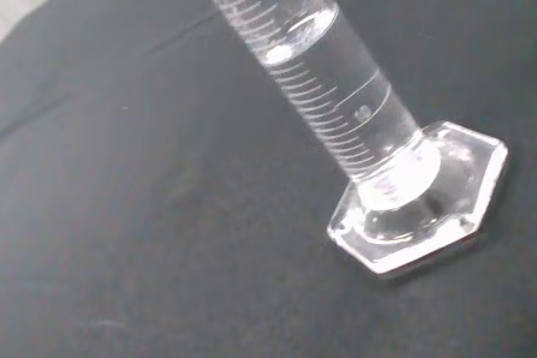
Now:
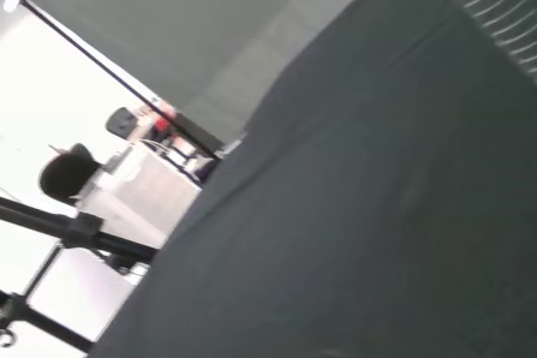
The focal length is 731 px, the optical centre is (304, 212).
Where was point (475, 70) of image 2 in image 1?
[239, 75]
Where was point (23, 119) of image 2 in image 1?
out of view
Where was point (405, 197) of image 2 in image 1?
[177, 185]
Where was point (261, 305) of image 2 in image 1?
[24, 274]
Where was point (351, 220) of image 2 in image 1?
[122, 199]
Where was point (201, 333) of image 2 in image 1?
out of view
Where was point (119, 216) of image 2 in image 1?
out of view
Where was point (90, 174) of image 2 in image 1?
out of view
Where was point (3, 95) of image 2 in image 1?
out of view
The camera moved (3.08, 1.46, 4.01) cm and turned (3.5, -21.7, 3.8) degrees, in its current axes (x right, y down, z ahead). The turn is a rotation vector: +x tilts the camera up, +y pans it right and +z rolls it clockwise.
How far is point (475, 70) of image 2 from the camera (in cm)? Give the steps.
Same point in image 1: (239, 75)
Lens distortion: small
With the camera's turn undone = (239, 75) rotated by (-3.5, 21.7, -3.8) degrees = (513, 112)
Parallax in y = 112 - 70 = 42 px
Pixels from centre = 112 - 212 = -100 px
Depth = (focal length * move down - pixels from centre * move ahead) / parallax = (731 * 1.46 - (-100) * 4.01) / 42 = (1067.26 - (-401)) / 42 = 1468.26 / 42 = 35.0 cm
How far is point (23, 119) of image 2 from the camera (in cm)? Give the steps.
Same point in image 1: out of view, so can't triangulate
Estimated depth ~ 639.9 cm
